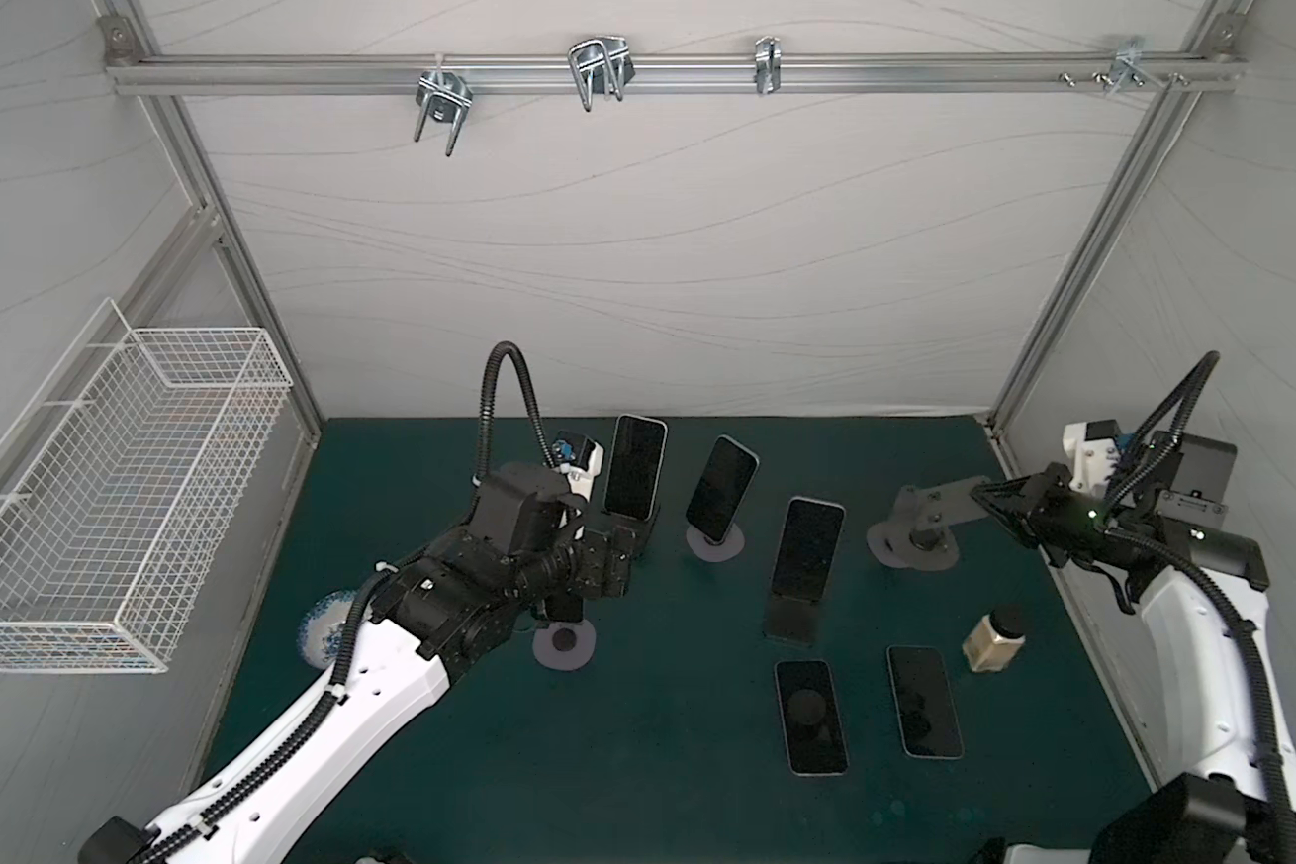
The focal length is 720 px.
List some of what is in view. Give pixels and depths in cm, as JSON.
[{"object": "centre cracked phone", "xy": [804, 686], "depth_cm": 93.9}, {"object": "white wire basket", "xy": [92, 539], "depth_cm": 69.5}, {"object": "black stand", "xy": [782, 623], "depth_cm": 101.1}, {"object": "grey round stand", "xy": [562, 644], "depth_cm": 97.8}]
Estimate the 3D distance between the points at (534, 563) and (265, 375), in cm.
42.2
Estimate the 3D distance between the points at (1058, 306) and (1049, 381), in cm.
14.4
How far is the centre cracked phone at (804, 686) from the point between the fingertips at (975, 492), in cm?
32.8
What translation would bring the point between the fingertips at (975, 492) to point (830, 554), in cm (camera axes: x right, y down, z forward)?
-12.4, 8.1, 13.4
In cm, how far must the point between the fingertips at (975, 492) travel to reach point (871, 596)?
32.7
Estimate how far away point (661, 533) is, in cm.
110.5
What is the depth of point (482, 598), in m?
0.536
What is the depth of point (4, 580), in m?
0.612
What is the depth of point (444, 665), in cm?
50.0
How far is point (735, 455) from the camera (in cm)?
97.5
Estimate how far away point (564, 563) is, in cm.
63.3
